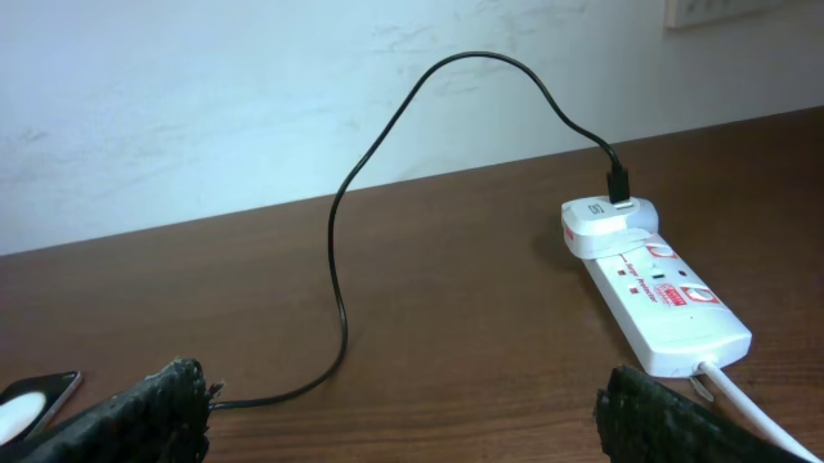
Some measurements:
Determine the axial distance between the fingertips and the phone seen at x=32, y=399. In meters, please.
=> Approx. 0.192 m.
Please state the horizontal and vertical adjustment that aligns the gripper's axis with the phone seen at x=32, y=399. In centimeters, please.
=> Go 32.7 cm left and 21.2 cm down.
